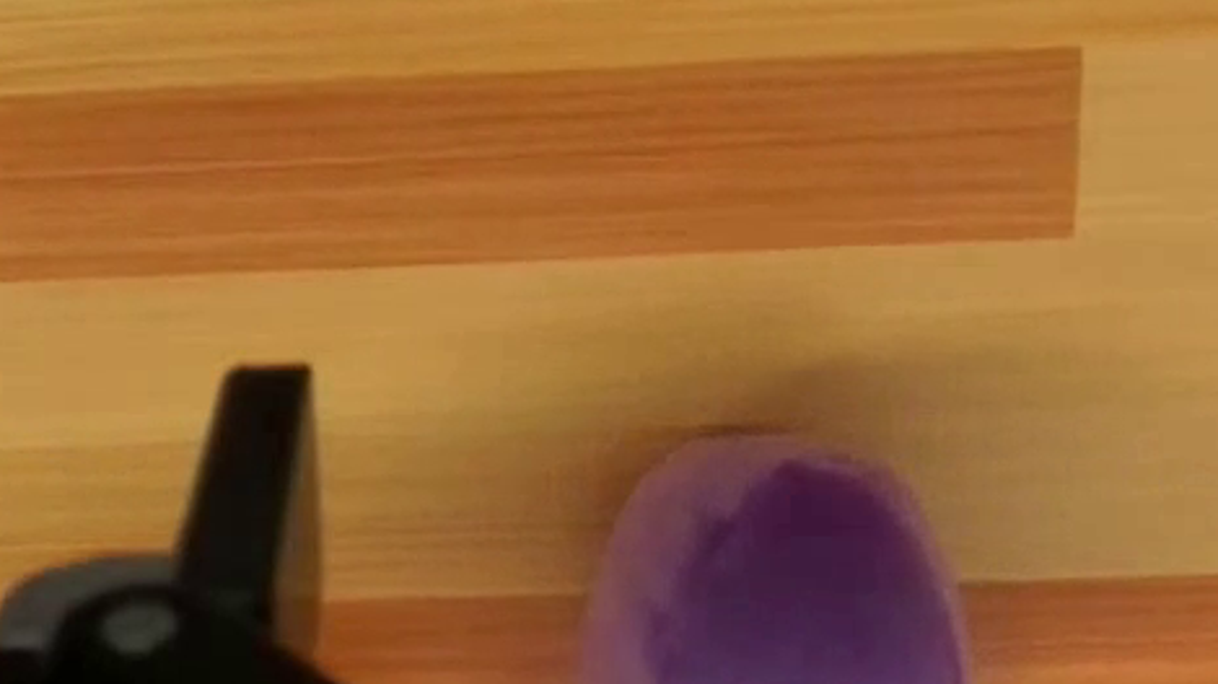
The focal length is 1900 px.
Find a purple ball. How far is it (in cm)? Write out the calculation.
Pixel: (804, 669)
Opposite edges: (579, 651), (967, 651)
Apparent size = 967 − 579 = 388 px
Physical size ≈ 5.9 cm
Depth = focal length × physical size / apparent size = 1900 × 5.9 / 388 = 28.9 cm
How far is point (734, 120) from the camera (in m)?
0.30
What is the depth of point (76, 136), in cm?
30.0
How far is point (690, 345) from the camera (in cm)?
30.9
